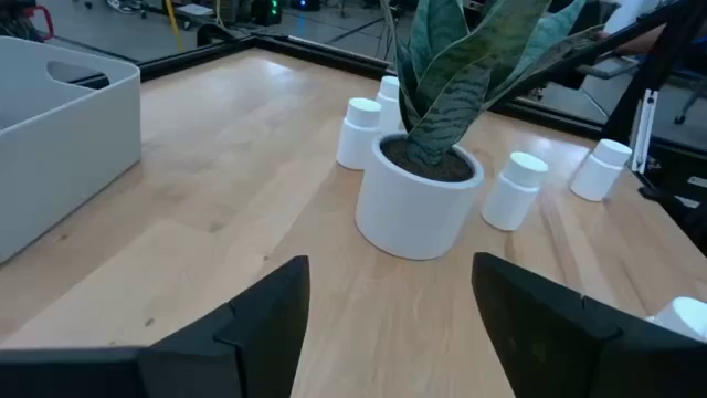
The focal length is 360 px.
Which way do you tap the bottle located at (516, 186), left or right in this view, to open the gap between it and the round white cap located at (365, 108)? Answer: right
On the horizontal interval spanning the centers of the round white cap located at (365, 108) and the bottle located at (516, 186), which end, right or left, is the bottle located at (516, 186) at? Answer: right
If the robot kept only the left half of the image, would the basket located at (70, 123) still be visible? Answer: yes
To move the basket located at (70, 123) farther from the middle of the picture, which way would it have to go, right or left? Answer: left
